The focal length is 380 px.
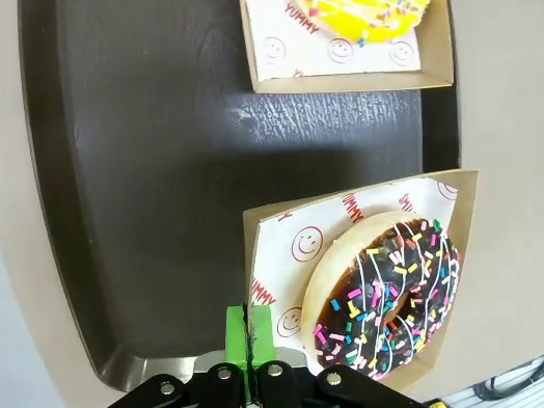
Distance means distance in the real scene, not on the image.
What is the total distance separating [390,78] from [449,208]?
0.328ft

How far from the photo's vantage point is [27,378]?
10.93 inches

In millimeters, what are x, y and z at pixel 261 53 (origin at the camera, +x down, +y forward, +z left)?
(-95, 226, 6)

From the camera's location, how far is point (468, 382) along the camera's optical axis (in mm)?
348

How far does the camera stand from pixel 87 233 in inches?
9.78

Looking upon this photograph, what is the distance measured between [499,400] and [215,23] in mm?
786

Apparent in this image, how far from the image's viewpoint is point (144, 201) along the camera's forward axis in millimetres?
249

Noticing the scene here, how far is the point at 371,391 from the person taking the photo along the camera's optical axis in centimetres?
8.4

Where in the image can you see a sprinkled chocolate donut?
(392, 296)

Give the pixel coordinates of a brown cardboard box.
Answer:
[266, 224]

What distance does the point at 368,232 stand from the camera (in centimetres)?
15.2

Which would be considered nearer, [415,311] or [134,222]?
[415,311]

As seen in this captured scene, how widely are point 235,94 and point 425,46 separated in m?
0.136

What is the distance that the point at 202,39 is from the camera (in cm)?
22.7

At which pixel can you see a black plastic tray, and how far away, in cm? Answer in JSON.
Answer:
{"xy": [141, 160], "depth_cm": 24.2}

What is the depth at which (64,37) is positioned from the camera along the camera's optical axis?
8.34 inches

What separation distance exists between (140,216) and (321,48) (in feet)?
0.549

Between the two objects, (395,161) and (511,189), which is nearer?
(395,161)

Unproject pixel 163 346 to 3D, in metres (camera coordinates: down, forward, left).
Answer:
(0.115, 0.281, 0.087)

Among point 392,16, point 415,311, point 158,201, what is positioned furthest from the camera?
point 158,201
